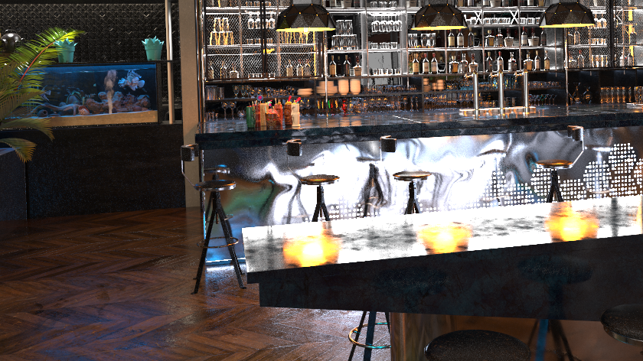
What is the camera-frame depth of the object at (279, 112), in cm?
644.5
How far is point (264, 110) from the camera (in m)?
6.335
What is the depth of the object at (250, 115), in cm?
613.5
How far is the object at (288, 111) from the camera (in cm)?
635.4
